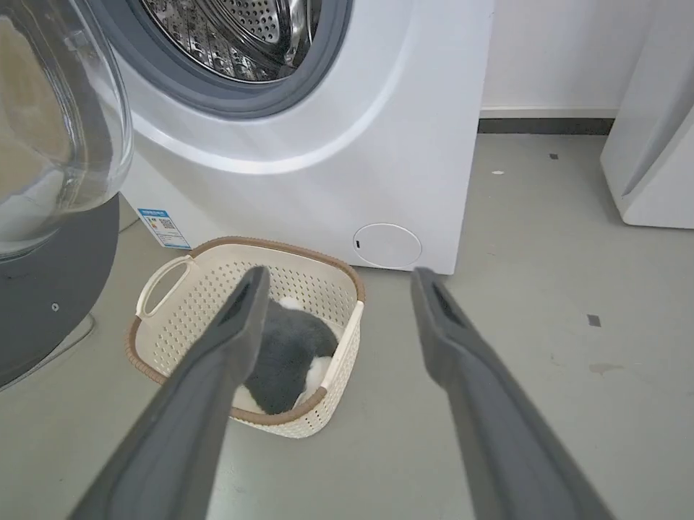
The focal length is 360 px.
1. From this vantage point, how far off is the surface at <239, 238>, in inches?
Its depth is about 22.0 in.
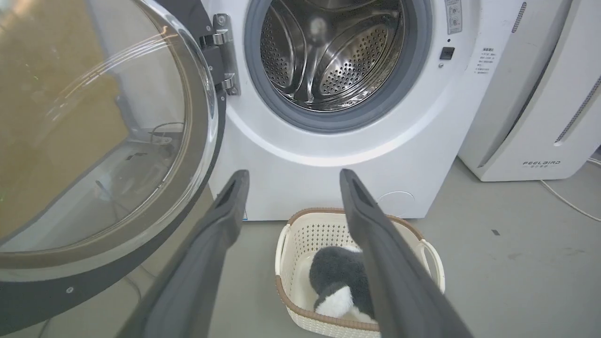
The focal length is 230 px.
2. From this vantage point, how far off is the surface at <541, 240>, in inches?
Its depth is about 24.8 in.
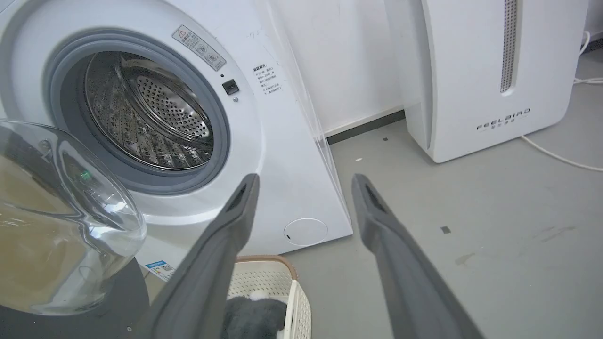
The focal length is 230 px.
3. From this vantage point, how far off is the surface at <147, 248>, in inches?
Its depth is about 24.5 in.
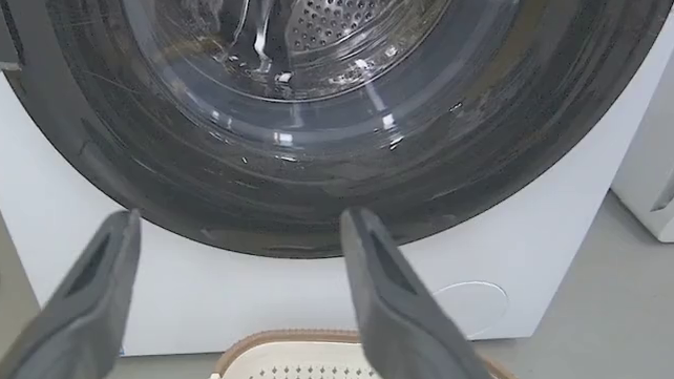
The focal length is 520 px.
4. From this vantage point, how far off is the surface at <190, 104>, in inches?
Its depth is about 17.4 in.
